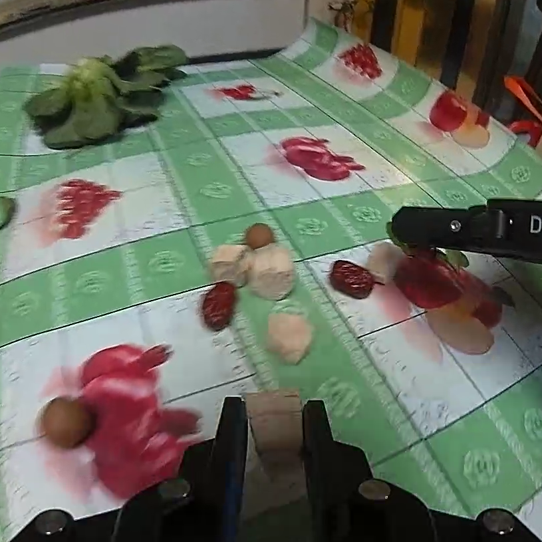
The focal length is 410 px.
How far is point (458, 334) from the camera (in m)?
0.222
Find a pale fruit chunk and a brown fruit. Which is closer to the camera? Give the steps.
Pale fruit chunk: pixel (287, 330), depth ≈ 20.5 cm
Brown fruit: pixel (66, 420), depth ≈ 15.7 cm
Comparison: 15.7 < 20.5
Closer to the camera: brown fruit
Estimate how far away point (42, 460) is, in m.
0.159
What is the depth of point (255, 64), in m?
0.571
